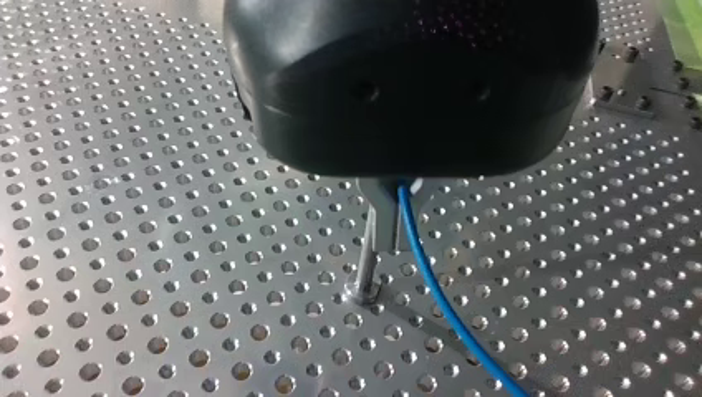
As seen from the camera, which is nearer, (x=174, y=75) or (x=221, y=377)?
(x=221, y=377)

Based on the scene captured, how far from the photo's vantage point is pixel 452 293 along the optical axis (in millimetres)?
263

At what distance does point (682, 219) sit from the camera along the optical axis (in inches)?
12.71

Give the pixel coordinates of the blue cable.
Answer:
[426, 280]

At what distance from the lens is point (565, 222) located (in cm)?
30.7

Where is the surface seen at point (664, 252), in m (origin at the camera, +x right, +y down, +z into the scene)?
(0.183, 0.023, 0.299)

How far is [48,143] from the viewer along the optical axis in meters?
0.31

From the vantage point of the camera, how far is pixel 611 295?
27.4cm

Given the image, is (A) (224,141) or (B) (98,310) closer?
(B) (98,310)

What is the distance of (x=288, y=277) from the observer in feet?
0.85

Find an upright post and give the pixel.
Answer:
(368, 267)

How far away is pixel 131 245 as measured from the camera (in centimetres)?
26.2

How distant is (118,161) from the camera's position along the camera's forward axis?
305 mm

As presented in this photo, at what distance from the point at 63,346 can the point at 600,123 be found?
37.4 cm

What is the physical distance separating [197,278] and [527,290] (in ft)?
0.57

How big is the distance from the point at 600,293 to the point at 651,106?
0.687 feet

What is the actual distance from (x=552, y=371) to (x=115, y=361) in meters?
0.20

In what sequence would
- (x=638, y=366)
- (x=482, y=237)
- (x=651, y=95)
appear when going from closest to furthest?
(x=638, y=366), (x=482, y=237), (x=651, y=95)

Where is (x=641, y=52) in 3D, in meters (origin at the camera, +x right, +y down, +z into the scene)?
(0.264, -0.151, 0.468)
